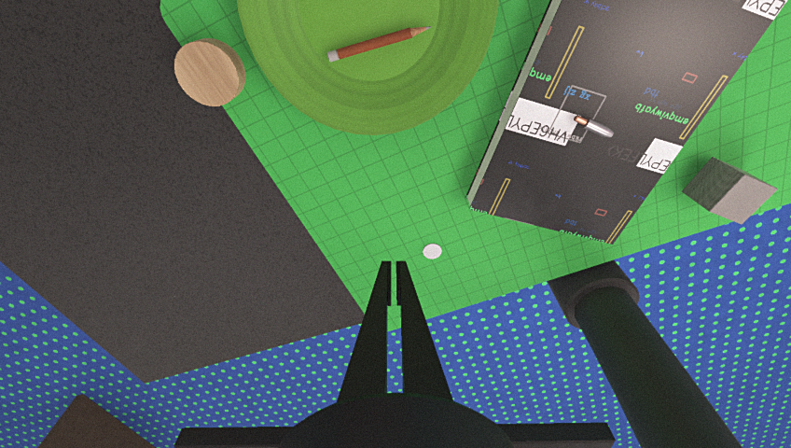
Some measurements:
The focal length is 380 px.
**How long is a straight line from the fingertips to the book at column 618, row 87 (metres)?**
0.276

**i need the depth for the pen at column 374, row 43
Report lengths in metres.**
0.318

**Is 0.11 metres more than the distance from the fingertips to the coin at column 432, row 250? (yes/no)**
No.

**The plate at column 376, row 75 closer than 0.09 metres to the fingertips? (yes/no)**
No.

